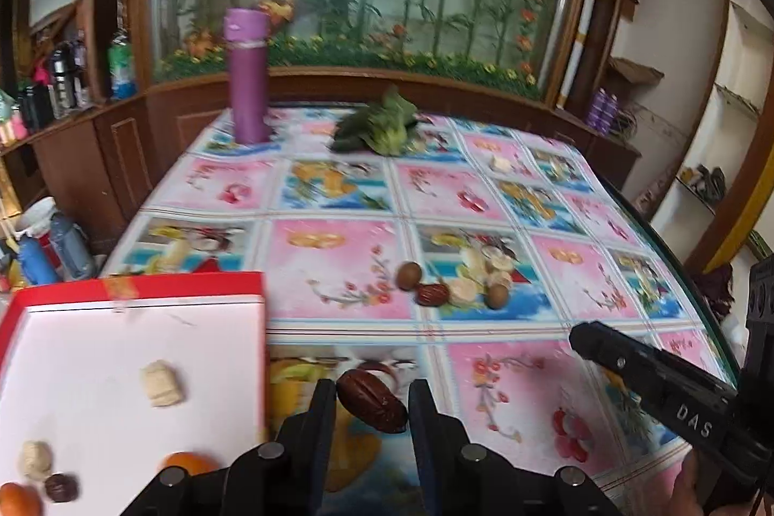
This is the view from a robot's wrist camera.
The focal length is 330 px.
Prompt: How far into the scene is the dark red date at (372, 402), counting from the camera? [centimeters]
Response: About 12.1 cm.

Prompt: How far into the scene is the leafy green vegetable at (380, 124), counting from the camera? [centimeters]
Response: About 39.7 cm.

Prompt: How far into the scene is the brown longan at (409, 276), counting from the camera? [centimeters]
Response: About 26.3 cm.

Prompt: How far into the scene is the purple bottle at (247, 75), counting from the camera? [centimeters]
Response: About 36.4 cm.

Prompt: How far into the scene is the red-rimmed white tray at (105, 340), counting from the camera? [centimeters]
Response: About 19.0 cm.

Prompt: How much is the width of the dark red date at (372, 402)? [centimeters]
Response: About 1.7 cm.

